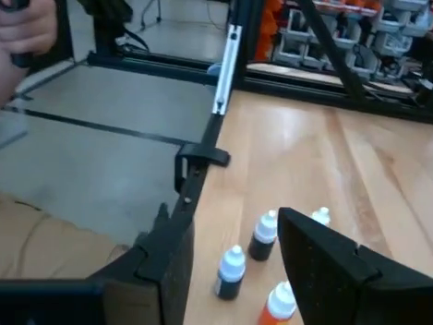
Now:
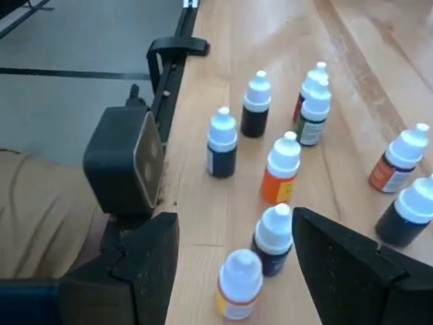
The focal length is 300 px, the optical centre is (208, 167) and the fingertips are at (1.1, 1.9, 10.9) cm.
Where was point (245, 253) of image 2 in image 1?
out of view
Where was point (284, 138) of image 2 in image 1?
[284, 287]
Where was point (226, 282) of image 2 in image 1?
out of view
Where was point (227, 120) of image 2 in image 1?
[238, 257]
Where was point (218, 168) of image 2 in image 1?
[224, 292]
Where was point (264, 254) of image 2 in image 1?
out of view
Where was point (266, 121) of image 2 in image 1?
[271, 249]
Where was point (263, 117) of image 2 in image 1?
[269, 247]
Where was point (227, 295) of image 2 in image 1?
out of view
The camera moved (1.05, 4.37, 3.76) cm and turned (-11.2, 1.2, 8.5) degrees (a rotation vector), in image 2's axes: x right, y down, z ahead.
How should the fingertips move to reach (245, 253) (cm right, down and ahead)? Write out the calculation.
In image 1: out of view, so can't triangulate
Estimated depth ≈ 11.3 cm
Right of the camera = (x − centre x) × depth / focal length = (245 − 208) × 11.3 / 300 = 1.4 cm
Down from the camera = (y − centre y) × depth / focal length = (253 − 167) × 11.3 / 300 = 3.2 cm
Offset = (right, down, depth) − fingertips = (1.4, 3.2, 11.3) − (1.1, 1.9, 10.9) = (0.3, 1.3, 0.4) cm
Would closing now pinch that exact spot? maybe
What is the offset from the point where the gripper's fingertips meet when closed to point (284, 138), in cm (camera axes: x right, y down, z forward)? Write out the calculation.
In image 1: (284, 287)
Lens distortion: small
Corrected for the turn = (284, 287) rotated by (11.2, -1.2, -8.5) degrees = (285, 212)
Disparity in y = 212 − 138 = 74 px
Pixels from centre = 212 − 167 = 45 px
Depth = (focal length × move down − pixels from centre × move ahead) / disparity = (300 × 4.37 − 45 × 3.76) / 74 = (1311 − 169.2) / 74 = 1141.8 / 74 = 15.4 cm
Right of the camera = (x − centre x) × depth / focal length = (284 − 208) × 15.4 / 300 = 3.9 cm
Down from the camera = (y − centre y) × depth / focal length = (138 − 167) × 15.4 / 300 = -1.5 cm
Offset = (right, down, depth) − fingertips = (3.9, -1.5, 15.4) − (1.1, 1.9, 10.9) = (2.8, -3.4, 4.5) cm
Would closing now pinch that exact spot? no
